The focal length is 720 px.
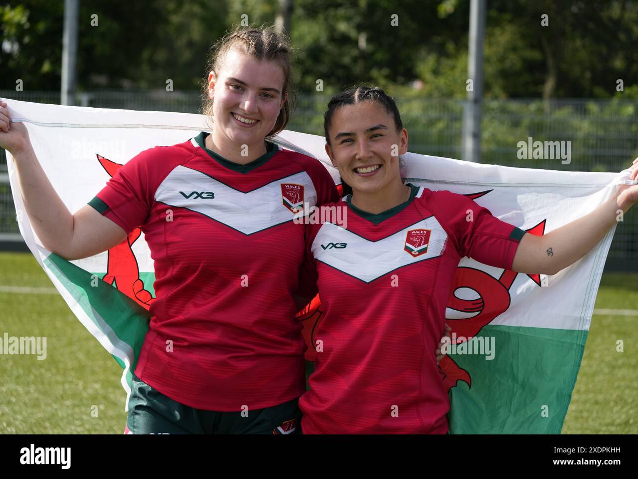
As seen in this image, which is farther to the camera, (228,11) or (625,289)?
(228,11)

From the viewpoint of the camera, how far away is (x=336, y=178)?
3527 millimetres

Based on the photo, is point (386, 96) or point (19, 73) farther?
point (19, 73)

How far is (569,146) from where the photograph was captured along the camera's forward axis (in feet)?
39.7

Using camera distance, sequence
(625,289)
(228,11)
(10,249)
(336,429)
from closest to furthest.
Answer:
(336,429) → (625,289) → (10,249) → (228,11)

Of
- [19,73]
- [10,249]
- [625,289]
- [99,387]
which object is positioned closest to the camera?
[99,387]

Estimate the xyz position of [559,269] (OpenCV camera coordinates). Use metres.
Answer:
(0.98, 0.12, 2.93)

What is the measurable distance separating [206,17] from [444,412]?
24.8 metres

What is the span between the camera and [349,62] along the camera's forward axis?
28.8 m

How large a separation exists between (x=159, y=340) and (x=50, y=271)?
66 centimetres

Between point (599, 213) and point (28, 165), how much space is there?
2.27 m

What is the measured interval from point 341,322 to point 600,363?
176 inches

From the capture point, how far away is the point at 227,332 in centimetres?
273

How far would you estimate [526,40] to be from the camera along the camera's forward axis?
24894mm

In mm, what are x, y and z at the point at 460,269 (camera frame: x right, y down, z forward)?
(656, 140, 3317)

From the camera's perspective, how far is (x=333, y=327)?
2.79 m

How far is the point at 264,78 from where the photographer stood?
2856 millimetres

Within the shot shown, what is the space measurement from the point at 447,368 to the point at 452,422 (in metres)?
0.27

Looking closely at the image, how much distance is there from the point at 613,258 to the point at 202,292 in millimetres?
11467

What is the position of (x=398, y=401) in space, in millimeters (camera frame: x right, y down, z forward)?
(299, 606, 2687)

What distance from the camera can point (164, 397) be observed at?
9.10 feet

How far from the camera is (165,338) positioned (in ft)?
9.36

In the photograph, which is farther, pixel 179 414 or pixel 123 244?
pixel 123 244
